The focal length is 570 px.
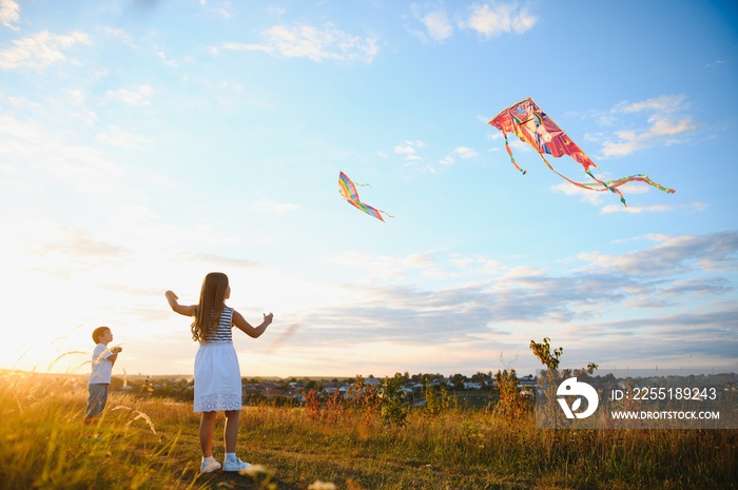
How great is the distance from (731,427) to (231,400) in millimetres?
7061

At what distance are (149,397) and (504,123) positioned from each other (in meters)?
13.9

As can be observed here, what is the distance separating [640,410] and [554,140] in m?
4.29

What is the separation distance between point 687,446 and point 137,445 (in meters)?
7.49

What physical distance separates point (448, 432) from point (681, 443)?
3292 millimetres

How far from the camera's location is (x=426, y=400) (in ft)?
36.6

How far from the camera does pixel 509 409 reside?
30.1 feet

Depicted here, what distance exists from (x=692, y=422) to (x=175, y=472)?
23.1ft

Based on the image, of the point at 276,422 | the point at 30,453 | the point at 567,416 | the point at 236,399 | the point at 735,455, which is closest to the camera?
the point at 30,453

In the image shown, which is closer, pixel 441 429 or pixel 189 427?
pixel 441 429

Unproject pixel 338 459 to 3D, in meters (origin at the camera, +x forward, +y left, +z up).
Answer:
(7.64, 0.41, -2.91)

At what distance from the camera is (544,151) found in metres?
9.12

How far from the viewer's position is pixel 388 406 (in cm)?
997

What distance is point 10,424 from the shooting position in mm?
3400

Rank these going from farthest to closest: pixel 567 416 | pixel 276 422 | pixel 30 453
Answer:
pixel 276 422 → pixel 567 416 → pixel 30 453

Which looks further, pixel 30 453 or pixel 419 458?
pixel 419 458

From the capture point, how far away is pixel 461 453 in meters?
8.24

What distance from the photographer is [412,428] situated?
31.5ft

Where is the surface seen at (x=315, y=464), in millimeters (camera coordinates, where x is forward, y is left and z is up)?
(6785, 639, -2631)

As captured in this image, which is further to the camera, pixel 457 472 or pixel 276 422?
pixel 276 422

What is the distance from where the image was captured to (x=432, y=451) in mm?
8500

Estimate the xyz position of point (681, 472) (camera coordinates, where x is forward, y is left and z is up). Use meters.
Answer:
(7.03, -3.89, -2.83)

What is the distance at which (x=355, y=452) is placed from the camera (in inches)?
331
